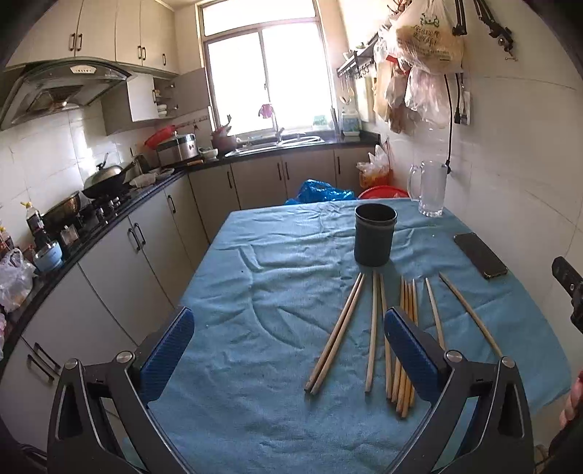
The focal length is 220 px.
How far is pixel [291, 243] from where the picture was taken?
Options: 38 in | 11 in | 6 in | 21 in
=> 21 in
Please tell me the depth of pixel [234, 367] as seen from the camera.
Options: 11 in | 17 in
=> 11 in
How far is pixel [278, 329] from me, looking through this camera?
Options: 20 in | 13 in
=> 13 in
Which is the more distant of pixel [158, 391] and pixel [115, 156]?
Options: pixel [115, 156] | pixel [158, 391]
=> pixel [115, 156]
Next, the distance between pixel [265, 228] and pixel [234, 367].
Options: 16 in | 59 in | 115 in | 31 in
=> 16 in
